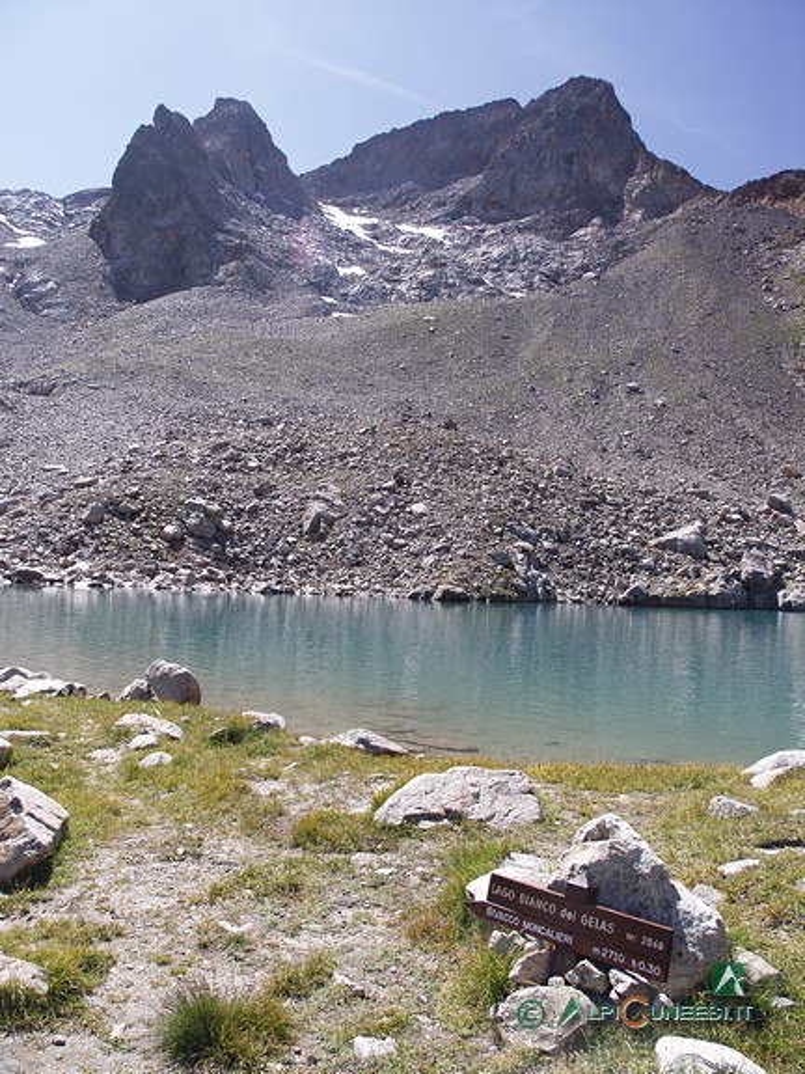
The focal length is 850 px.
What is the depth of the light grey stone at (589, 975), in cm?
632.8
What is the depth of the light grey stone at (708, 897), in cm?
830.1
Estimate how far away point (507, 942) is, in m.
7.074
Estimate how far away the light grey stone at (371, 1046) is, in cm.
606.6
